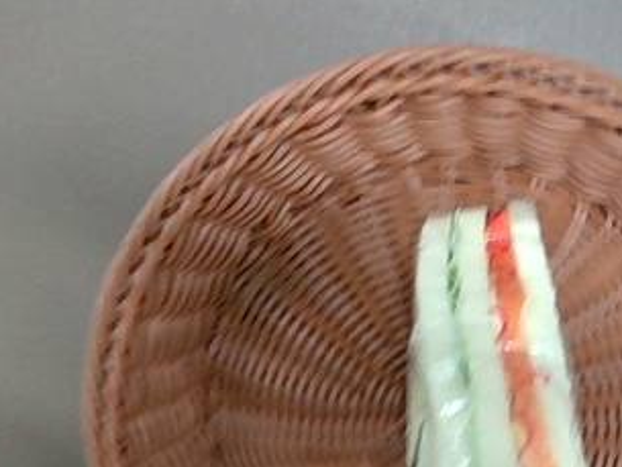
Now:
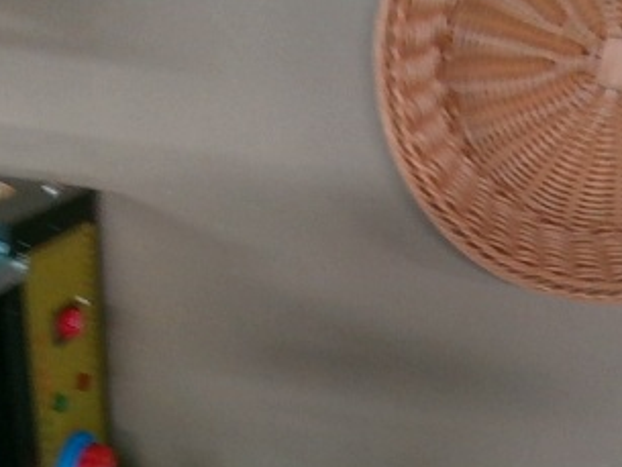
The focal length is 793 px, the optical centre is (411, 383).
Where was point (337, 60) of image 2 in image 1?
[72, 266]
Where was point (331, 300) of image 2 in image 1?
out of view
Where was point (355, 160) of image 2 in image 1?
[61, 402]
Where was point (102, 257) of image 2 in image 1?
out of view
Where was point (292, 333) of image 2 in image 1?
out of view
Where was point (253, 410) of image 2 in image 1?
out of view
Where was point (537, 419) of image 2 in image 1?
out of view
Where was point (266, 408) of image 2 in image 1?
out of view
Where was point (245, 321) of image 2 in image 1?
out of view
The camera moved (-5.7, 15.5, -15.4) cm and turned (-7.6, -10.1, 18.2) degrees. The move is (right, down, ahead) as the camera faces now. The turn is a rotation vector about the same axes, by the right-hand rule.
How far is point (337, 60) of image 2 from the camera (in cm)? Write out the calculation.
Same point in image 1: (72, 266)
Lens distortion: small
Corrected for the turn = (72, 266) rotated by (7.6, 10.1, -18.2) degrees = (186, 255)
Disparity in y = 255 - 60 = 195 px
Pixels from centre = 255 - 383 = -128 px
Depth = (focal length × move down - pixels from centre × move ahead) / disparity = (793 × 15.5 - (-128) × (-15.4)) / 195 = (12291.5 - 1971.2) / 195 = 10320.3 / 195 = 52.9 cm
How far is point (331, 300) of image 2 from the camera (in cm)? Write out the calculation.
Same point in image 1: out of view, so can't triangulate
Estimated depth ≈ 59.6 cm
